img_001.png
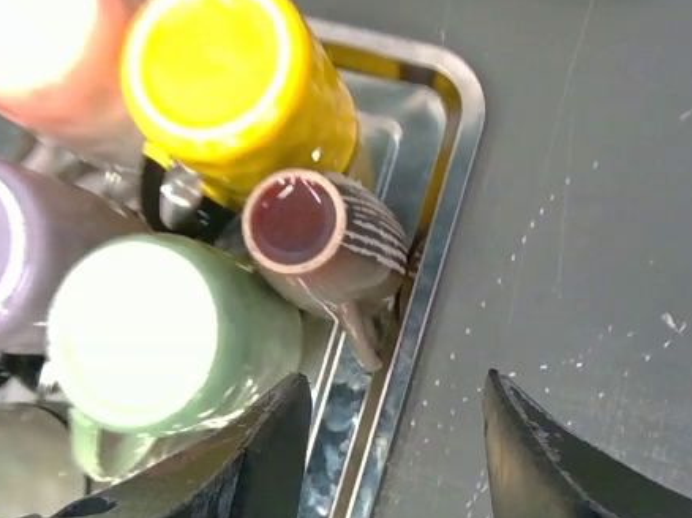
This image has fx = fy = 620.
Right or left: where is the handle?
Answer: left
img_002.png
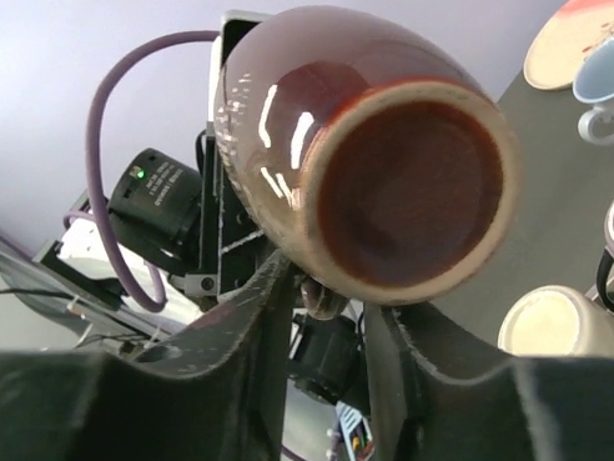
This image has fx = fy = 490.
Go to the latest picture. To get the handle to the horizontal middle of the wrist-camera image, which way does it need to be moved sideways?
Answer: left
